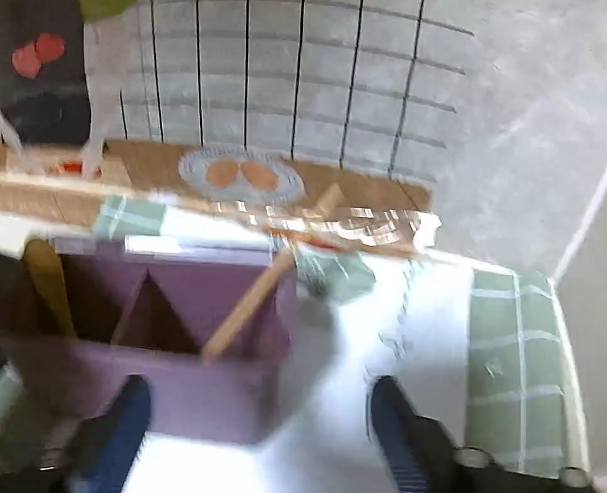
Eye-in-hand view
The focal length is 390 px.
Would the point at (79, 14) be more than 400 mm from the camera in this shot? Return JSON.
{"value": false}
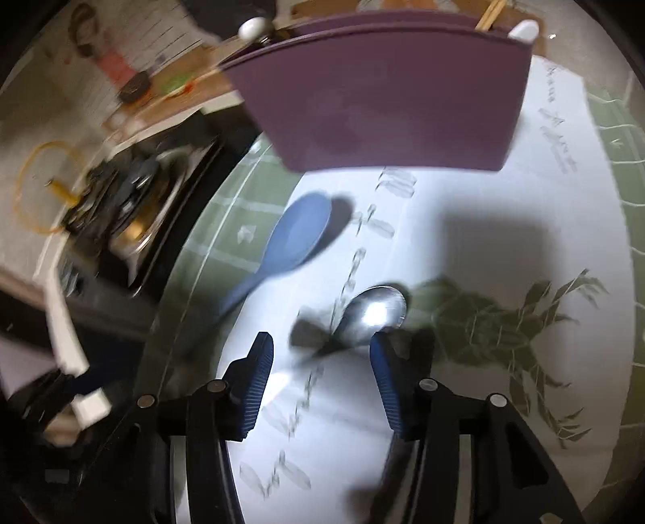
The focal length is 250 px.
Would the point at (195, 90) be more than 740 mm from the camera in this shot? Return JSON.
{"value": false}
